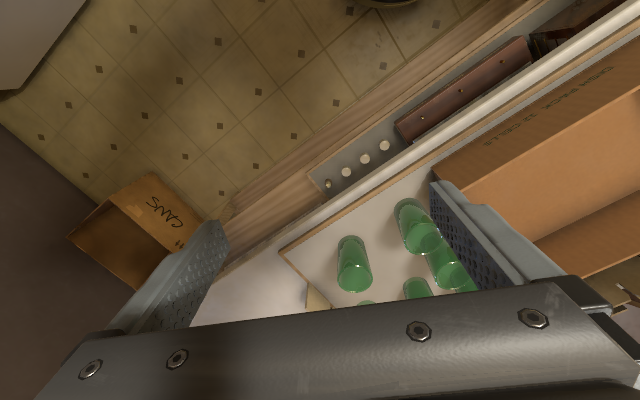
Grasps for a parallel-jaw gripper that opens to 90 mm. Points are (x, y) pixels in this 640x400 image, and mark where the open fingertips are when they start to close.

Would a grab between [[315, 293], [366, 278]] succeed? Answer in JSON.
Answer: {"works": false, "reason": "finger_hits_object"}

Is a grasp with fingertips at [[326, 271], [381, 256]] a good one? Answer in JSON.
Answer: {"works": true}

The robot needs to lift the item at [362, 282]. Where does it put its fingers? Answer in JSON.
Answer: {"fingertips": [[330, 267], [377, 263]]}

